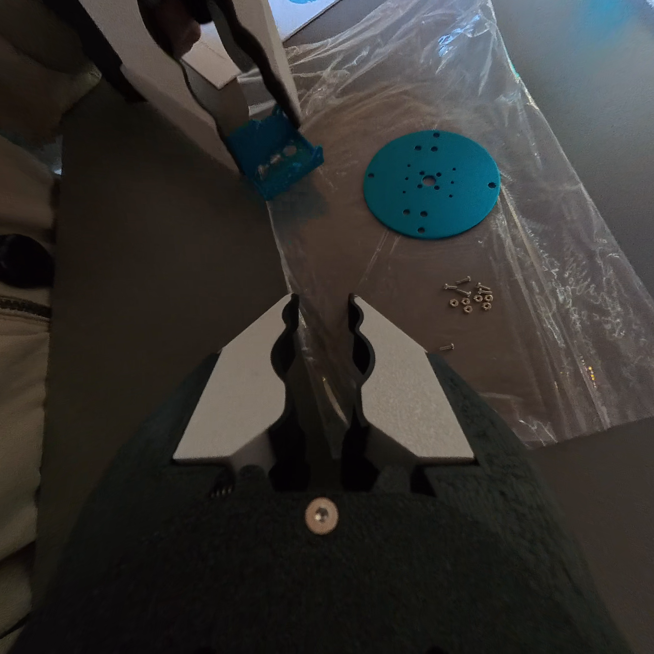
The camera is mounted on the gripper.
<question>Estimate depth: point (9,588).
a. 43.7 centimetres
b. 24.0 centimetres
c. 13.2 centimetres</question>
<answer>c. 13.2 centimetres</answer>
<question>how far point (598,166) from point (9,588)
a. 38.0 centimetres
b. 21.6 centimetres</question>
<answer>a. 38.0 centimetres</answer>
<question>Which is closer to the camera if you compare point (187,98) and point (86,357)?
a. point (86,357)
b. point (187,98)</question>
<answer>b. point (187,98)</answer>
<question>depth of point (273,38)
a. 23.5 centimetres
b. 14.5 centimetres
c. 9.0 centimetres</question>
<answer>b. 14.5 centimetres</answer>
<question>Am I right that point (598,166) is closer to the camera than point (33,60), or not?
a. No
b. Yes</question>
<answer>b. Yes</answer>
<question>Camera-to-point (359,223) range?
a. 8.1 centimetres
b. 16.9 centimetres
c. 73.4 centimetres
d. 35.2 centimetres</question>
<answer>b. 16.9 centimetres</answer>
